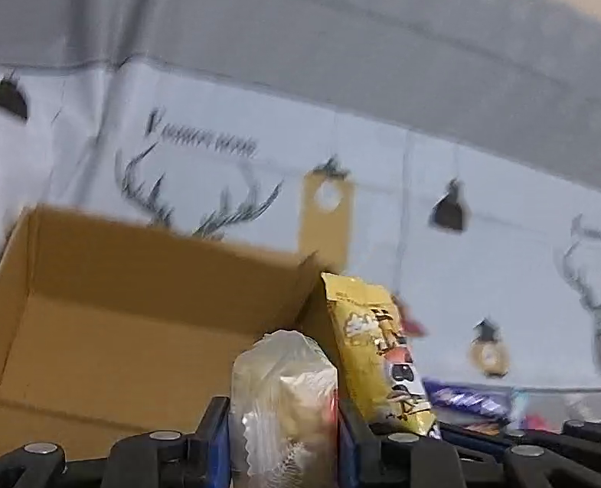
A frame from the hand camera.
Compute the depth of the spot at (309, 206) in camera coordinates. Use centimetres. Roughly 64.2 cm.
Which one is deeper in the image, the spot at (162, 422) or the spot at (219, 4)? The spot at (219, 4).
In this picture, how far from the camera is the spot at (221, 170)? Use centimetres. Roughly 61.6 cm.
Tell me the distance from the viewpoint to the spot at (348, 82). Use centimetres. Roughly 66.5 cm.
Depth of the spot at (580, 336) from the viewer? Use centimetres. Roughly 74.2 cm.
